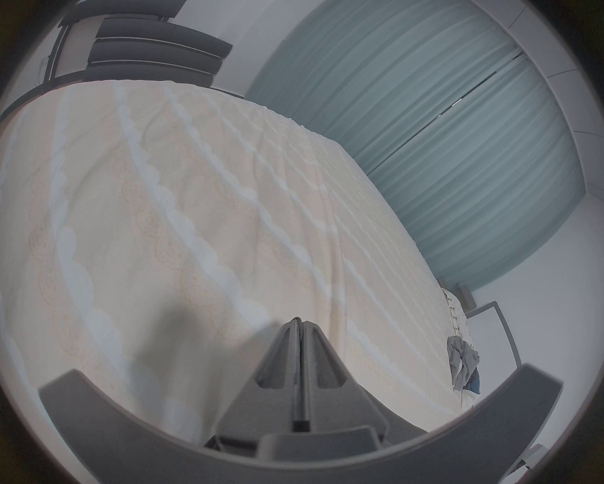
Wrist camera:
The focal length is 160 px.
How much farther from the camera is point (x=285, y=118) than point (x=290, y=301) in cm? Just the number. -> 33.2
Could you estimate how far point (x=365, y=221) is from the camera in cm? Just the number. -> 38.7
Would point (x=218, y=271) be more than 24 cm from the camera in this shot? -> no
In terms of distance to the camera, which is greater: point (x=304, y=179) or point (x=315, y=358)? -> point (x=304, y=179)
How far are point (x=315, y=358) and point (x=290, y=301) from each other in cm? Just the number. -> 7.1
